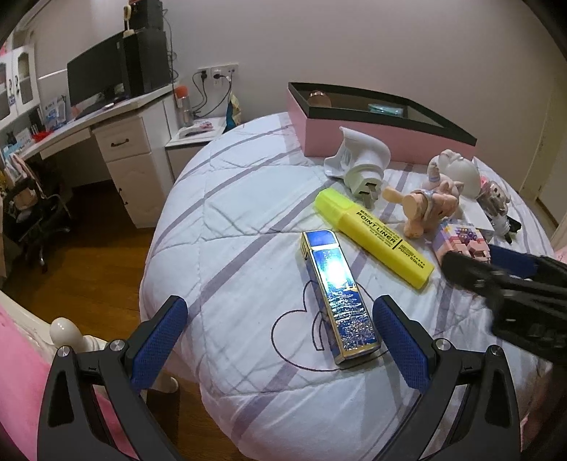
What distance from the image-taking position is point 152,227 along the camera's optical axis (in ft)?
3.824

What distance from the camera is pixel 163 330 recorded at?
0.267 ft

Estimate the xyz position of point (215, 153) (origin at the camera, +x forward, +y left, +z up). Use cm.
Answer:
(24.5, 7.9, 9.2)

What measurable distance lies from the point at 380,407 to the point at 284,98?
144.5 cm

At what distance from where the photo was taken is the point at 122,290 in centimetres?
85.6

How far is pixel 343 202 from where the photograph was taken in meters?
0.162

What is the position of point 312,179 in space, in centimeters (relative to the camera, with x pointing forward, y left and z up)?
(20.7, -2.7, 4.8)

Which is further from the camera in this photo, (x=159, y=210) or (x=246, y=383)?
(x=159, y=210)

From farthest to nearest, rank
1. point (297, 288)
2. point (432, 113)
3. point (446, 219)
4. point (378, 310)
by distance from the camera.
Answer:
1. point (432, 113)
2. point (446, 219)
3. point (297, 288)
4. point (378, 310)

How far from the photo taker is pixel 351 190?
0.631 feet

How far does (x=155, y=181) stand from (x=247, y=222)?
40.36 inches

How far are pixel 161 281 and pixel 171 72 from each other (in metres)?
1.434

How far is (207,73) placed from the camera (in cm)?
103.5

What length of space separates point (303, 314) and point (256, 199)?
4.00 inches

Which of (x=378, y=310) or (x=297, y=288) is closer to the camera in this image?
(x=378, y=310)

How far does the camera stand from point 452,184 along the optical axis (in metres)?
0.148

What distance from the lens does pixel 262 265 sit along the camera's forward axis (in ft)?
0.437

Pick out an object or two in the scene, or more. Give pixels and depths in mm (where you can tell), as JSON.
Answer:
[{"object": "yellow highlighter", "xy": [374, 235], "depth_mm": 140}, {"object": "pink open box", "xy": [371, 124], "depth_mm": 223}, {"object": "pink-eared doll", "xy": [429, 208], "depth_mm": 143}, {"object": "wooden floor", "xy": [91, 277], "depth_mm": 882}, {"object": "monitor", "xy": [98, 77]}, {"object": "white plug adapter", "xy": [360, 159], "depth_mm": 178}]
